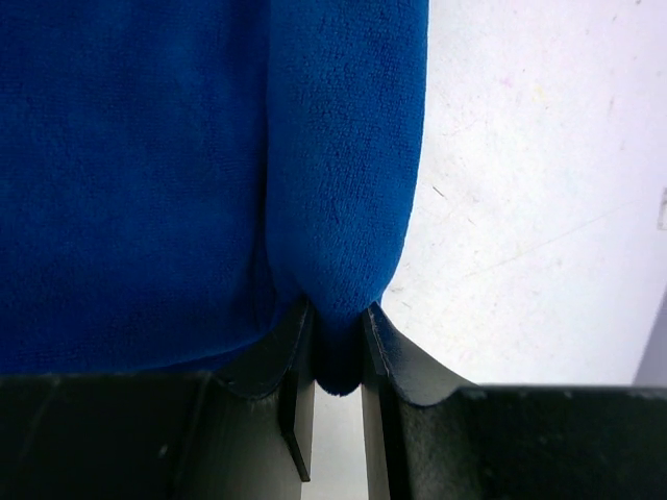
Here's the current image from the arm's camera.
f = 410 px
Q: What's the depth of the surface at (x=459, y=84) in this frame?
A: 21.9 cm from the camera.
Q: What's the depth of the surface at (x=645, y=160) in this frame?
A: 38.0 cm from the camera.
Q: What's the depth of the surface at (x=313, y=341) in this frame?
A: 9.9 cm from the camera.
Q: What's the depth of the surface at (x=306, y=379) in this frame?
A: 8.0 cm from the camera.
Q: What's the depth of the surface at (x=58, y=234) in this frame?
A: 11.8 cm from the camera.
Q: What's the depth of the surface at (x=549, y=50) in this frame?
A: 26.2 cm from the camera.
